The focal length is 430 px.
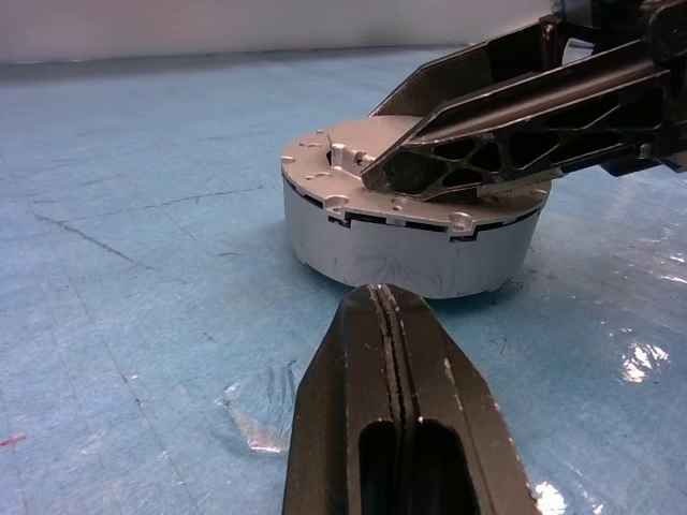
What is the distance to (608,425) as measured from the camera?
110 millimetres

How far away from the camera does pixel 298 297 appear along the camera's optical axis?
5.81 inches

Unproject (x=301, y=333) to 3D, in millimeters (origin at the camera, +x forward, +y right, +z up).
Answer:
(133, -13, -23)

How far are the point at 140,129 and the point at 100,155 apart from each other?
53 millimetres

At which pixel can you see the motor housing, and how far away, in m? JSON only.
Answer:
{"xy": [407, 243], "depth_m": 0.125}

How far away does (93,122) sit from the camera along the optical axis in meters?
0.31

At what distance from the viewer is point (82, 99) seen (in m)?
0.37

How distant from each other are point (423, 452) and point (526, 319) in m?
0.10

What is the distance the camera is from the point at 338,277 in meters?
0.14

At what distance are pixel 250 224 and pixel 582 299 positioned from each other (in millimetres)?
138

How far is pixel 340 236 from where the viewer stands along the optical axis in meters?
0.13

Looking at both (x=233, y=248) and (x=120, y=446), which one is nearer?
(x=120, y=446)

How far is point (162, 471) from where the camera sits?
0.09m

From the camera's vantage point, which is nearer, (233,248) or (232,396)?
(232,396)

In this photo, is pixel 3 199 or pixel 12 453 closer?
pixel 12 453

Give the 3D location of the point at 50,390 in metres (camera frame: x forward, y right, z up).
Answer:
(0.111, -0.078, -0.035)

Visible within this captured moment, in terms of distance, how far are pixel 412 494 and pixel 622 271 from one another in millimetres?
152

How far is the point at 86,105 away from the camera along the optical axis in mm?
351
